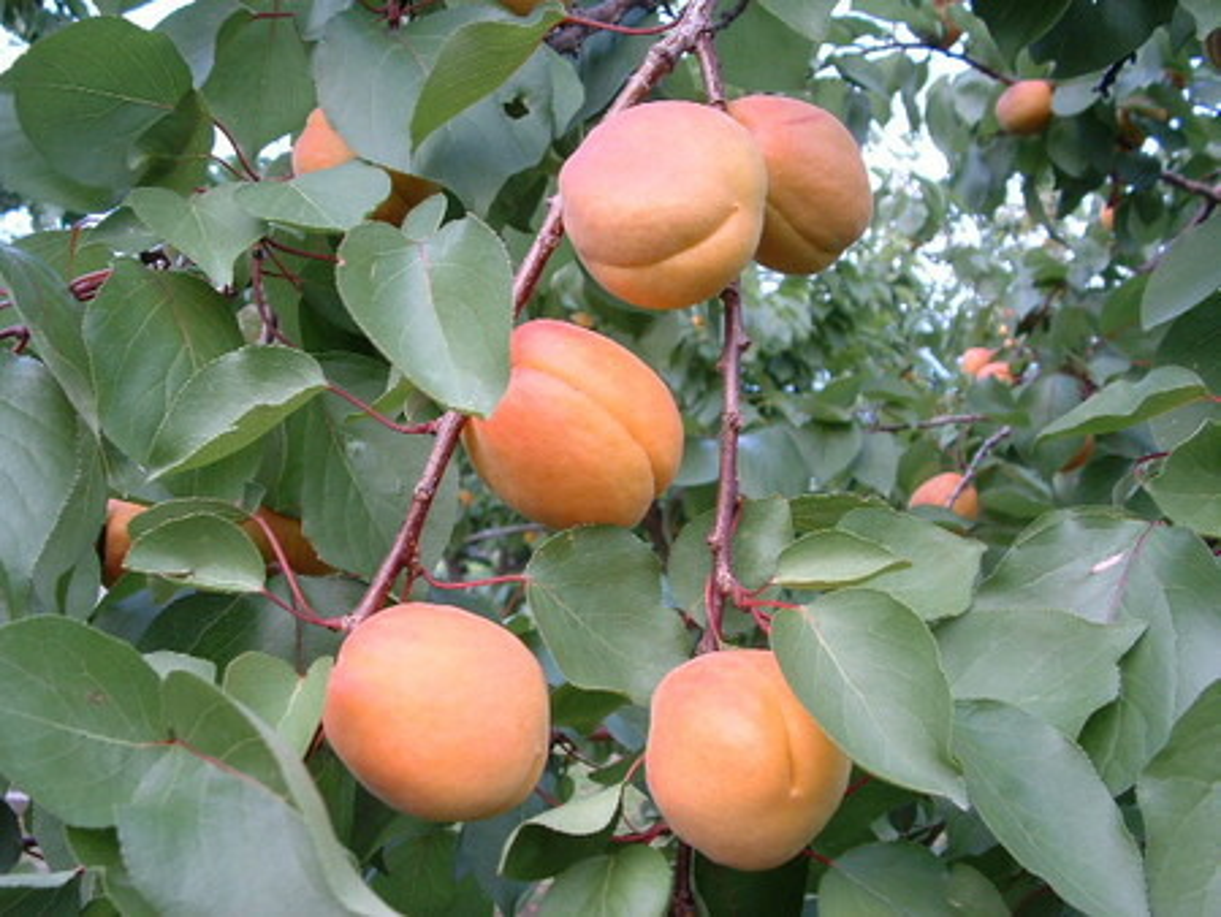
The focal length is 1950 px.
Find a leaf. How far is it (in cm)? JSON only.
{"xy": [872, 685], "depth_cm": 42.1}
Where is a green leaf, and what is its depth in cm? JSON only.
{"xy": [1037, 663], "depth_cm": 46.7}
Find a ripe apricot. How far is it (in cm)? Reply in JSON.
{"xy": [438, 712], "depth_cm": 42.2}
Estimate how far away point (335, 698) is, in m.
0.430
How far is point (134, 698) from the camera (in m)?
0.410
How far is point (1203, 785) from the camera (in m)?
0.439
